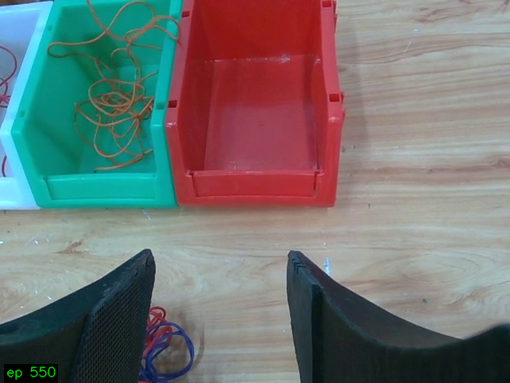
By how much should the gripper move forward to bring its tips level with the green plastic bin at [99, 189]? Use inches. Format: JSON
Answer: {"result_in": 5.0}
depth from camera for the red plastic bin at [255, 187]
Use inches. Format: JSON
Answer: {"result_in": 11.2}
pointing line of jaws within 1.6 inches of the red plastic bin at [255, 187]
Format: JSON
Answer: {"result": false}
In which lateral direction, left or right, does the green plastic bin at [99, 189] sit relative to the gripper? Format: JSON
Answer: {"result": "left"}
